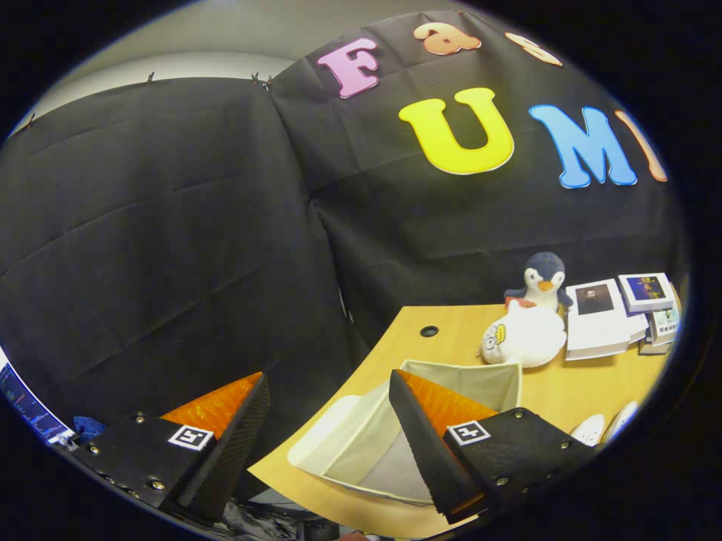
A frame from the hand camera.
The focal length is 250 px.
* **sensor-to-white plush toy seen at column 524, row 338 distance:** 40.1 cm
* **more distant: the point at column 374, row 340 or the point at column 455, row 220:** the point at column 374, row 340
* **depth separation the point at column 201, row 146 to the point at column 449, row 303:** 30.3 cm
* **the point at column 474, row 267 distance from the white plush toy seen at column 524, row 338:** 40.4 cm
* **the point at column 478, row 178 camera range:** 63.2 cm
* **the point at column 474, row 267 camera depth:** 76.9 cm
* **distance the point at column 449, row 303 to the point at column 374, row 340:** 46.7 cm
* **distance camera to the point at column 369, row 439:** 27.0 cm
